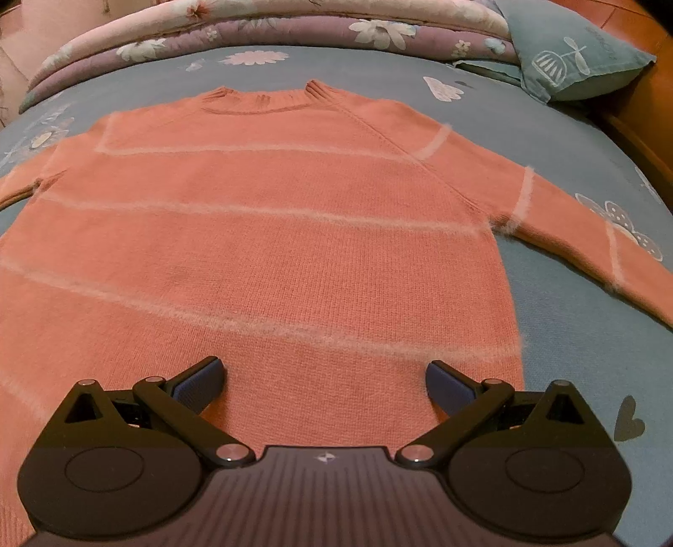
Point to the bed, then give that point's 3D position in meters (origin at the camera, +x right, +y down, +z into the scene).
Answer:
[568,139], at (0.437, -0.272, 0.391)

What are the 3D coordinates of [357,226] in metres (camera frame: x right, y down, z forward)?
(0.021, -0.041, 0.202)

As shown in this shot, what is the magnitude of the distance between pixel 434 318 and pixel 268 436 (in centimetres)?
10.3

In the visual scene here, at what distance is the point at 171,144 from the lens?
275 mm

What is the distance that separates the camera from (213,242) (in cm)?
19.3

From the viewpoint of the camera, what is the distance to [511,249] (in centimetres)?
20.6

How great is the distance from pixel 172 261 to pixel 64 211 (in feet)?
0.560

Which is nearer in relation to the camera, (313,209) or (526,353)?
(526,353)

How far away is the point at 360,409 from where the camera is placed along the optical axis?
0.135 m

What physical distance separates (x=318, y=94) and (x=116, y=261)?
0.983 feet

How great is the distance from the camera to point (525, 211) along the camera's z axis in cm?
22.0

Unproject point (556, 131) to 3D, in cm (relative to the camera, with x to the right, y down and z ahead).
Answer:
(42.1, -29.1, 40.4)

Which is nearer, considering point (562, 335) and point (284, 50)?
point (562, 335)

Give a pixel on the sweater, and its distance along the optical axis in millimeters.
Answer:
(261,236), 196 millimeters

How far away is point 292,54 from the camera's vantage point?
1.809 ft

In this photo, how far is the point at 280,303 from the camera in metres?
0.167

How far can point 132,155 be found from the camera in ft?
0.874

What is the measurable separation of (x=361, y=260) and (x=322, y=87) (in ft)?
0.929

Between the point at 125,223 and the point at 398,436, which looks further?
the point at 125,223
